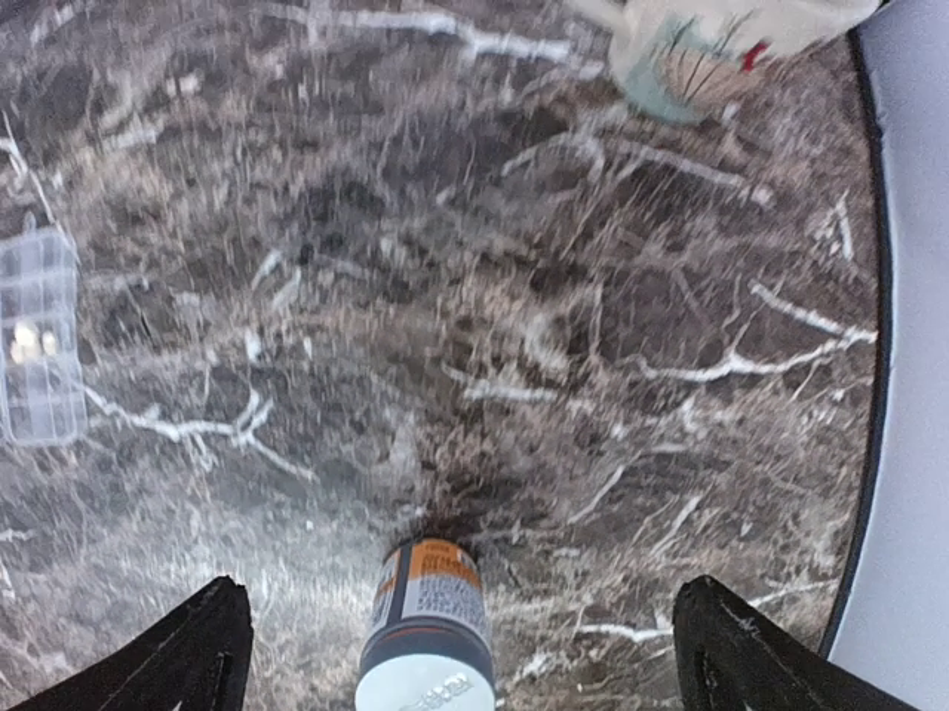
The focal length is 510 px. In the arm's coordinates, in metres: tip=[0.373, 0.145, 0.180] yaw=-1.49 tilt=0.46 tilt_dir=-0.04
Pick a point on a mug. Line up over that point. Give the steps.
Mug: pixel (684, 55)
Spot straight below the gripper: (445, 460)
Offset right in the picture ≈ 0.105 m
Offset up in the picture ≈ 0.187 m
Picture right, in the arm's axes = (cos(yaw), sin(yaw)) = (cos(-1.49), sin(-1.49)) = (0.081, -0.997)
Picture up, in the arm's axes = (-sin(yaw), cos(yaw)) = (0.997, 0.081)
Move = offset right · picture right + offset up · picture up = 0.105 · (0.081, -0.997) + 0.187 · (0.997, 0.081) = (0.195, -0.090) m
New position = tip + move = (0.373, 0.145) + (0.195, -0.090) = (0.568, 0.055) m
Length of the move = √(0.195² + (-0.090)²) = 0.215 m
Already lined up (within 0.02 m)? 0.215 ≥ 0.02, so no
